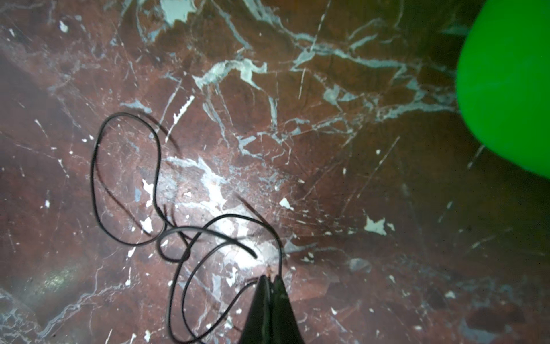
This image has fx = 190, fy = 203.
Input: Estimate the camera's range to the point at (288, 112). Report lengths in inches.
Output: 4.1 inches
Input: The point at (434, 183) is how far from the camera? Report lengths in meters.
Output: 0.097 meters
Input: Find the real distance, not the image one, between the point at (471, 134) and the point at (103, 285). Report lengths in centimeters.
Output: 24.5 centimeters
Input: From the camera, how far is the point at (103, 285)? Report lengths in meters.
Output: 0.145 meters
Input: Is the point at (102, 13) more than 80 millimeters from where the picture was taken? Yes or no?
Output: Yes
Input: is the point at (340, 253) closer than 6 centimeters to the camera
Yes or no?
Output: No
